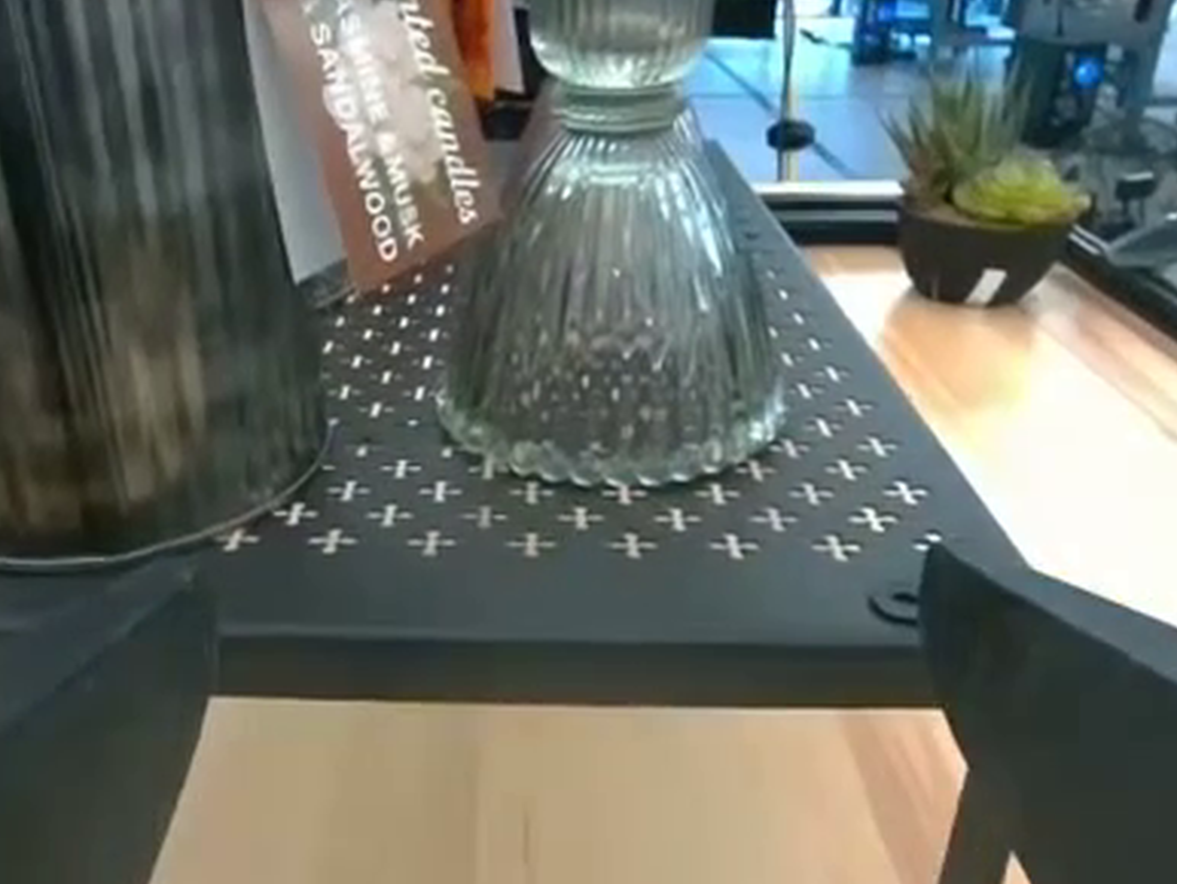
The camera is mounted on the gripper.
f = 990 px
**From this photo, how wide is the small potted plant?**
0.096 m

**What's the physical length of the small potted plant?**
0.145 m

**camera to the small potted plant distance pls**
0.587 m

